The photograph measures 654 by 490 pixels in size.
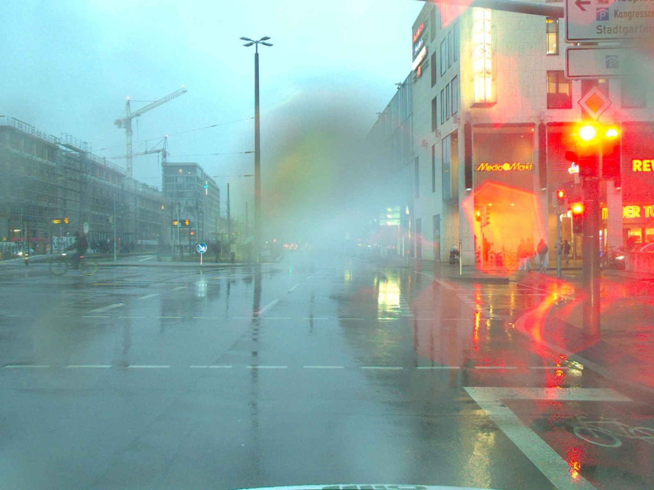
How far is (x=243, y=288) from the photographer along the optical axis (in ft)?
130

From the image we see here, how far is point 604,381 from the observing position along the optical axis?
7.24m

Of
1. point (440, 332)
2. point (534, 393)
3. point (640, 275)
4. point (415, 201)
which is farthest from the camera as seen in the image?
point (415, 201)

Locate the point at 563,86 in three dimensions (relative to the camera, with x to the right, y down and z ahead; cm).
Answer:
(385, -246, 1069)

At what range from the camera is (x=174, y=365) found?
26.1ft

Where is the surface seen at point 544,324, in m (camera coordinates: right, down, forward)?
(3.90, 1.35, 11.79)

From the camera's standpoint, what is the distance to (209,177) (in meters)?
39.2

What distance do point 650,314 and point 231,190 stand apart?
2973cm

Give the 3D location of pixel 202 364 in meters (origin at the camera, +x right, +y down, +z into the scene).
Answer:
(-1.50, 1.38, 8.03)

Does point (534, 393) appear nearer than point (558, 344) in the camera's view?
Yes

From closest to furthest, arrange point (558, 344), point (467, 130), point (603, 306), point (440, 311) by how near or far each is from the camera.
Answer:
point (558, 344)
point (603, 306)
point (467, 130)
point (440, 311)

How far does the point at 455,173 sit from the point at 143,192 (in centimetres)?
2255

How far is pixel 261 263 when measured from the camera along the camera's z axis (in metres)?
45.5

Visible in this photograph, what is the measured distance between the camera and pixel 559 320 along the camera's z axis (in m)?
12.7

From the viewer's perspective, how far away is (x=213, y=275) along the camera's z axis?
1551 inches

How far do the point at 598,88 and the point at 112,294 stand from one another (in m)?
22.6

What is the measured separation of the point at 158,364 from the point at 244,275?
3171cm

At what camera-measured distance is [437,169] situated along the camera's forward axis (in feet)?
173

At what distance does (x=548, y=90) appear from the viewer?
10795 millimetres

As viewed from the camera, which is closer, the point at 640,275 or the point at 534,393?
the point at 534,393

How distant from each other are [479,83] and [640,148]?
1682 inches

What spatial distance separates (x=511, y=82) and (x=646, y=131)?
4282cm
